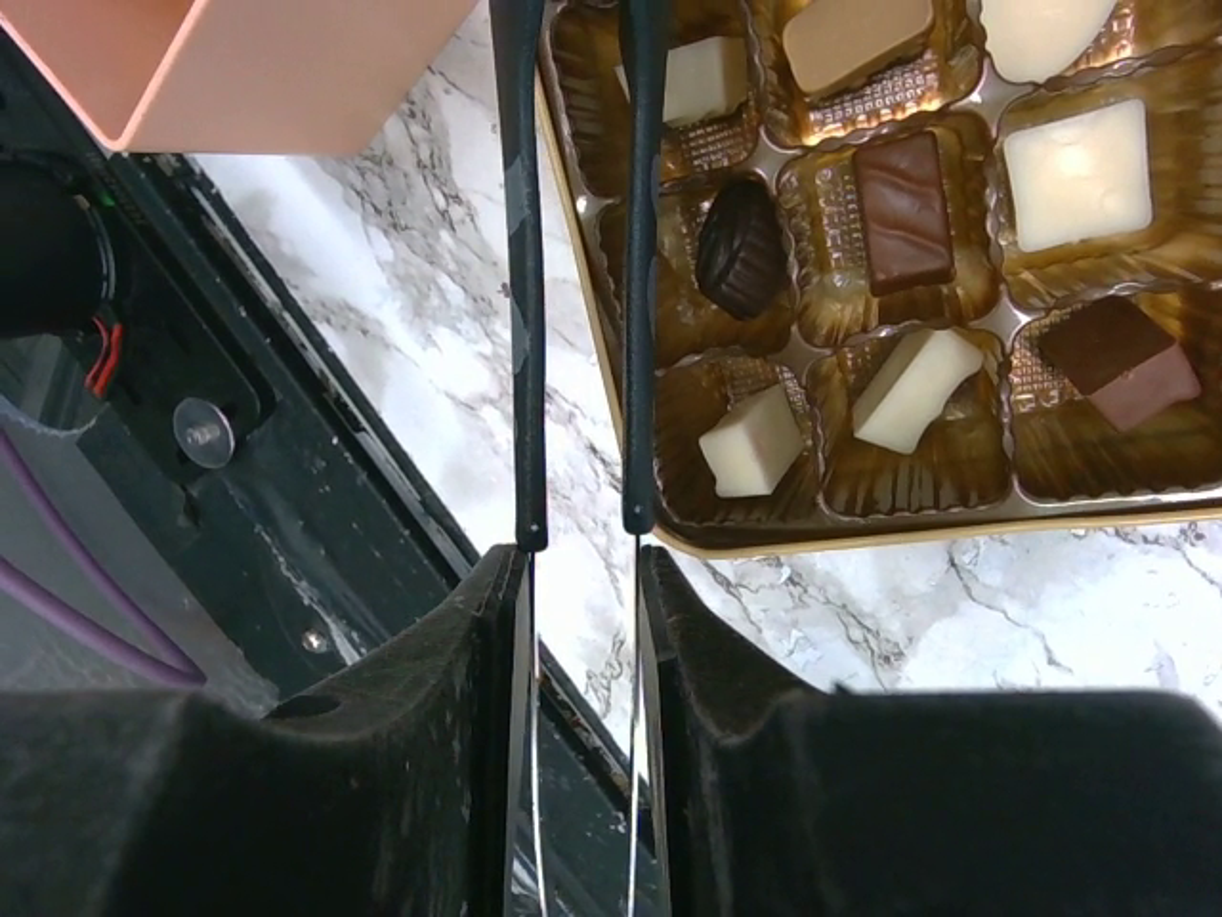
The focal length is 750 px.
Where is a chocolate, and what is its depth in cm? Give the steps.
Pixel: (1110, 348)
Edge pixels: (1088, 398), (1160, 327)
Size in pixels = sqrt((1160 - 1088)^2 + (398 - 327)^2) = 101 px
Actual size ≈ 2.2 cm
Distance = focal length * actual size / size in pixels = 750 * 2.2 / 101 = 16.3 cm
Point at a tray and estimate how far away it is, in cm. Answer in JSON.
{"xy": [1020, 457], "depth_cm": 17.8}
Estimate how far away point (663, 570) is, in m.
0.126
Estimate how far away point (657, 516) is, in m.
0.198
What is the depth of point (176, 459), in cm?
31.5
